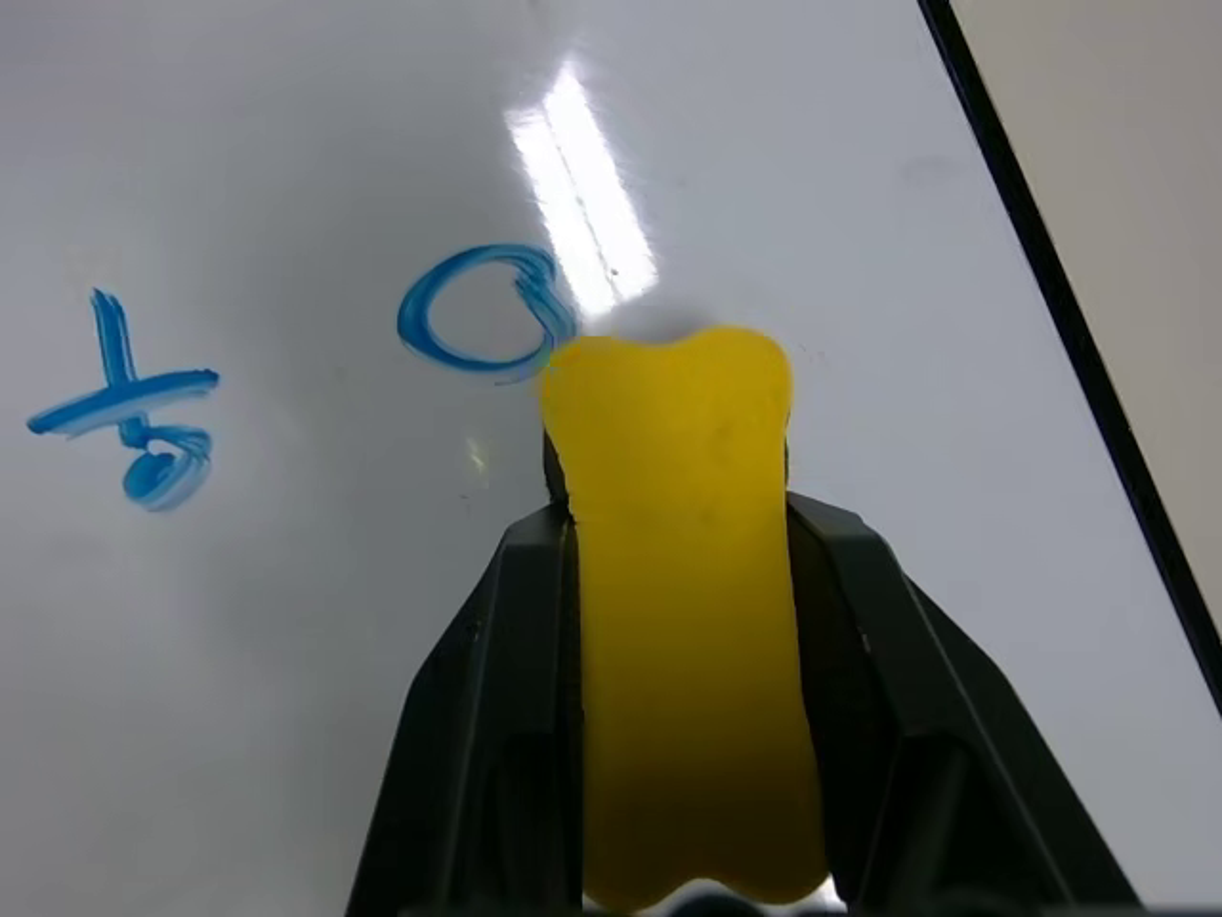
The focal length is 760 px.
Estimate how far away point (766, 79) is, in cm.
11.7
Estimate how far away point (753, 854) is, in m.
0.074
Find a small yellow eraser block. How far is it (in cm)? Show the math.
Position in the image: (669, 430)
Endpoints: (662, 346), (701, 876)
Apparent size = sqrt((701 - 662)^2 + (876 - 346)^2) = 531 px
True size ≈ 5.6 cm
Depth = focal length * true size / apparent size = 760 * 5.6 / 531 = 8.0 cm
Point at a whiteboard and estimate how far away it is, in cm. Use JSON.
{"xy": [371, 170], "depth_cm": 11.5}
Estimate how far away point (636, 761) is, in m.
0.075
